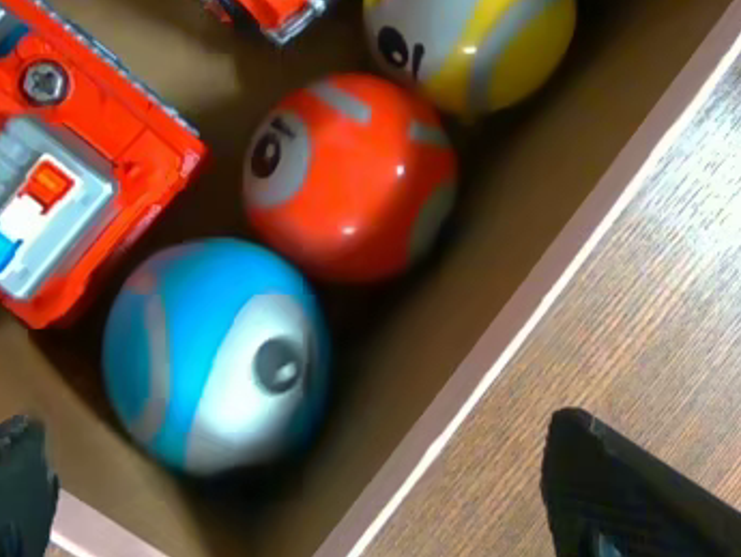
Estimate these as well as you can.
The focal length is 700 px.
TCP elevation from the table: 14.0cm
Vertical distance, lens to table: 23.1cm
